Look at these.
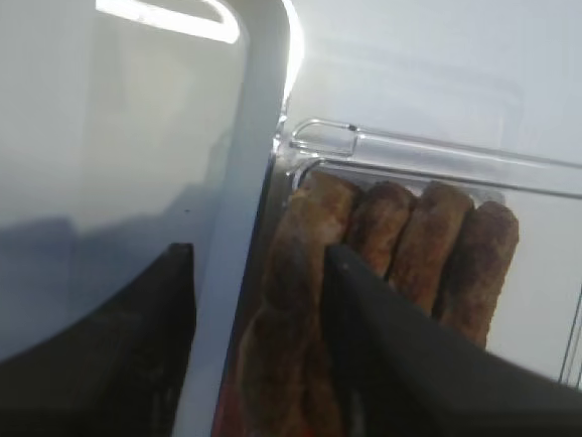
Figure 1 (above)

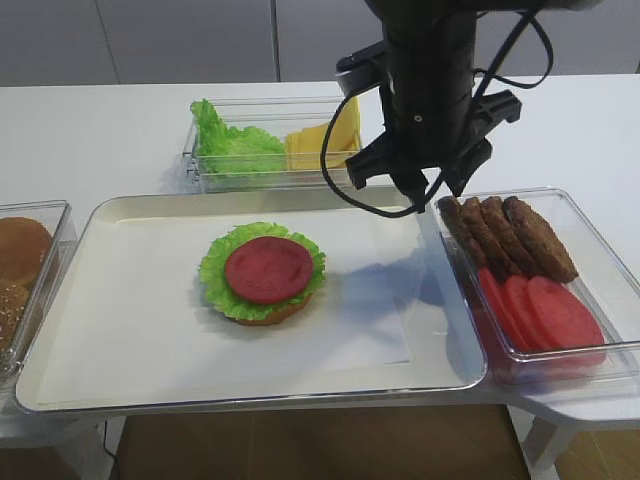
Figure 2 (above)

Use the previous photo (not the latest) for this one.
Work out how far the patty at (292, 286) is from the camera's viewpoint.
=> About 0.126 m.
